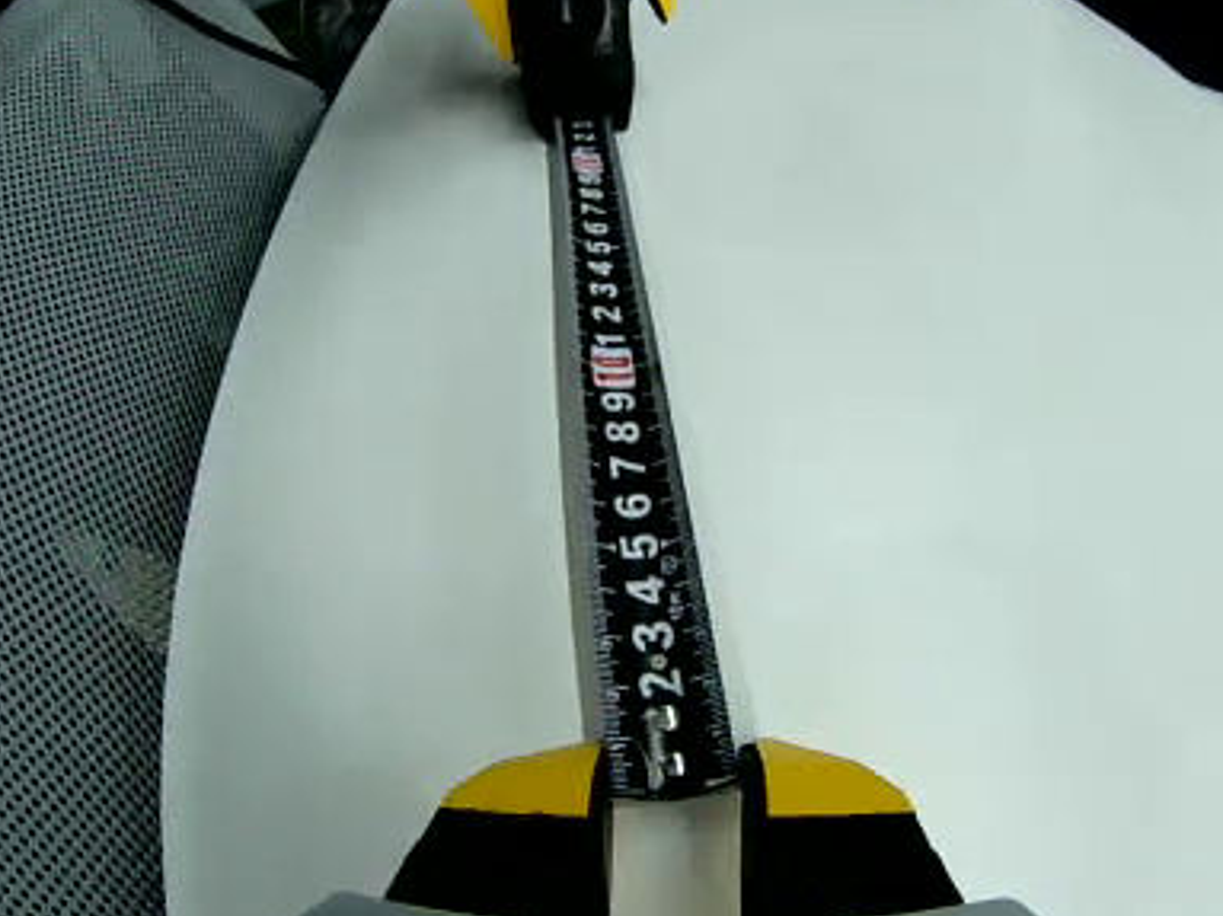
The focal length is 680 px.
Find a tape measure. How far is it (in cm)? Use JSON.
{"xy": [665, 732], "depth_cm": 11.8}
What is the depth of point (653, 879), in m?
0.112
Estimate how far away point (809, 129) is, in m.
0.259
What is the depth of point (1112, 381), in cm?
18.4
